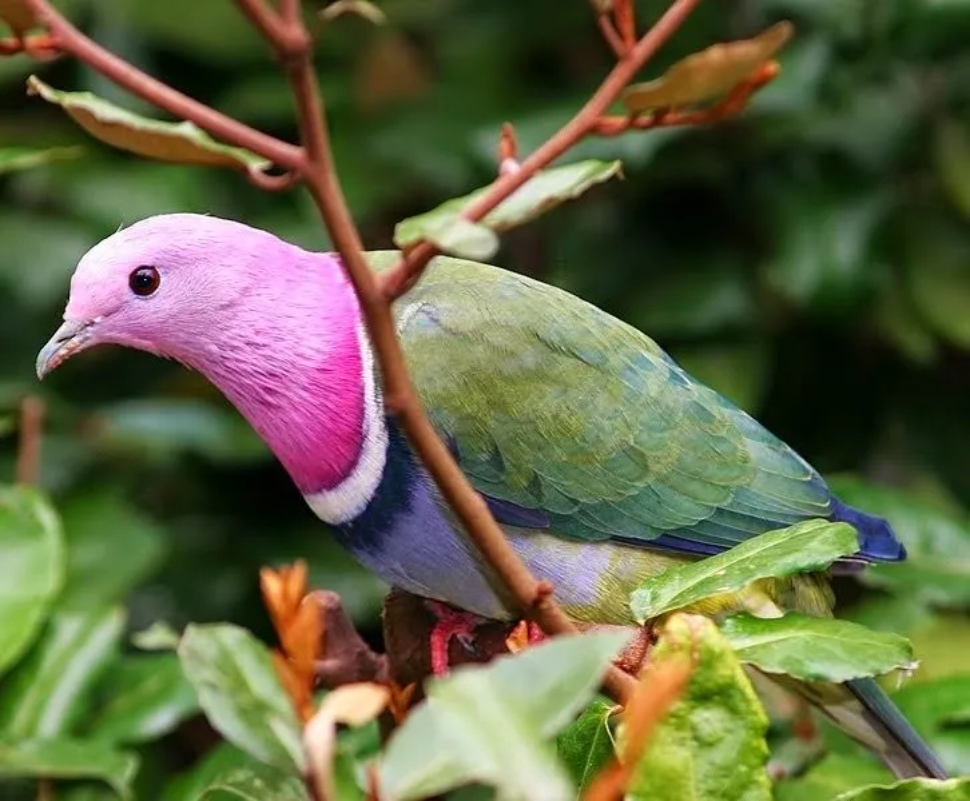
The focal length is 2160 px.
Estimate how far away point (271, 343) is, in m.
0.505
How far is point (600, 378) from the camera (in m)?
0.534
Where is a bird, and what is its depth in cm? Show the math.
Location: (504, 421)
Edge pixels: (83, 260), (945, 774)
Span in the image = √((945 − 83)² + (774 − 260)²) = 1004 px
Actual span ≈ 24.5 cm
Distance from the camera = focal length × actual span ÷ span in the image = 2160 × 24.5 ÷ 1004 = 52.7 cm
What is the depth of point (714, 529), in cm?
54.9
